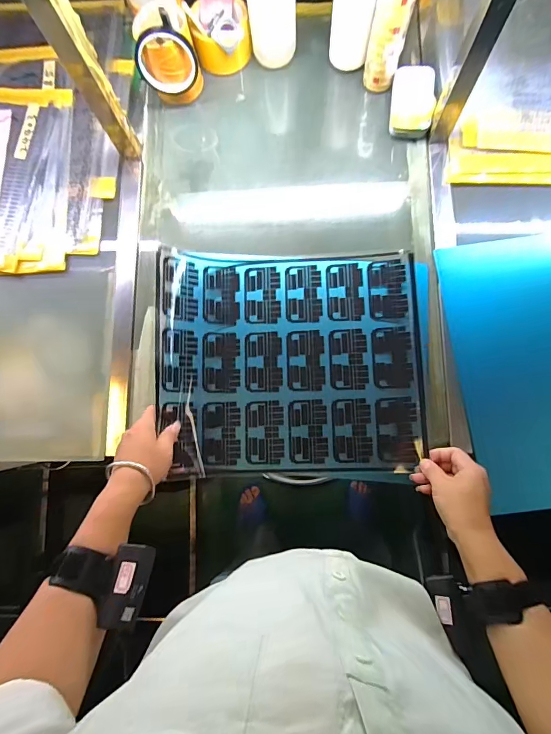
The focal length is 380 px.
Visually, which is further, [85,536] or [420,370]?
[420,370]

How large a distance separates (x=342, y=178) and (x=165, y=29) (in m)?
0.324

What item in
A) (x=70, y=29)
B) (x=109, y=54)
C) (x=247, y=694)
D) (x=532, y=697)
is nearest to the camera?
(x=247, y=694)

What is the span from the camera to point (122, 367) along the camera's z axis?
588mm

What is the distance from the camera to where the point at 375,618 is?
322mm

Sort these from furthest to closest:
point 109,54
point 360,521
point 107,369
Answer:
point 360,521
point 109,54
point 107,369

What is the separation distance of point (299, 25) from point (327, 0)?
5.2 centimetres

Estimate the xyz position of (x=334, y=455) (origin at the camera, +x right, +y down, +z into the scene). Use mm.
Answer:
(85, 128, 547)

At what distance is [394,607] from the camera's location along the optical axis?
36.4 centimetres

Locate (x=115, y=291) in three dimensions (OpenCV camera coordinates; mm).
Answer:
(-251, -119, 605)

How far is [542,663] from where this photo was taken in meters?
0.329

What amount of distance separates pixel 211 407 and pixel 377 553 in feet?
2.990

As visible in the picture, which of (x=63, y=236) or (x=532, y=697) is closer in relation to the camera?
(x=532, y=697)

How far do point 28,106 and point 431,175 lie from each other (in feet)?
2.218

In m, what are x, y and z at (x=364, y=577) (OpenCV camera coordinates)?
(0.088, 0.209, 0.374)

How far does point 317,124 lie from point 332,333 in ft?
1.406

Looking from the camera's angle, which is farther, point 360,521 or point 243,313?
point 360,521

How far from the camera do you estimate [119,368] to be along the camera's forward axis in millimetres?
588

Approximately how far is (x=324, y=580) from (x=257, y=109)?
77.5cm

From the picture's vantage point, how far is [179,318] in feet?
1.824

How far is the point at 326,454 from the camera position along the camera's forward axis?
54.8 cm

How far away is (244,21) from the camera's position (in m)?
0.620

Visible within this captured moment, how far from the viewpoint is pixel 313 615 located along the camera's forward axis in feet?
0.885
